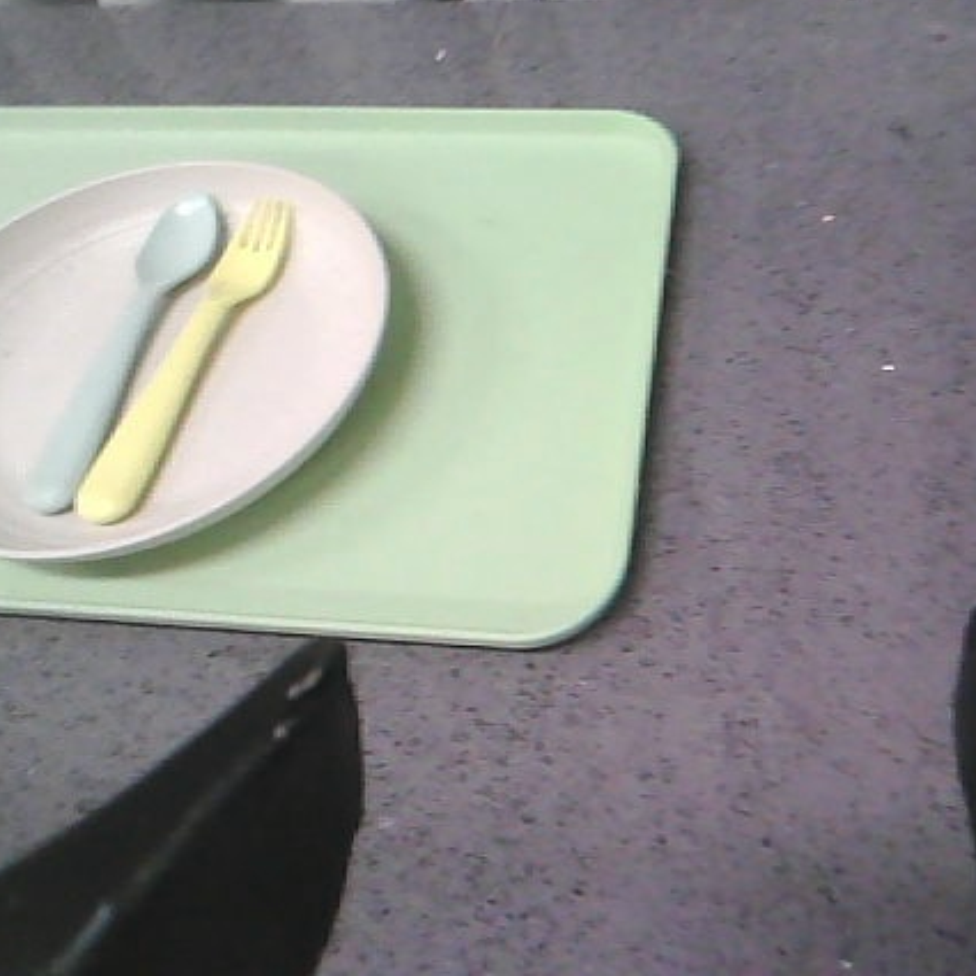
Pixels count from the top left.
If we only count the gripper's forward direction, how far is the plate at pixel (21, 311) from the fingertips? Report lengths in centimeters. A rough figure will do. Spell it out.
Thirty-six centimetres
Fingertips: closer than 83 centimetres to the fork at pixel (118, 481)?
Yes
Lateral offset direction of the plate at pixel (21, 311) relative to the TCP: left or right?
Left
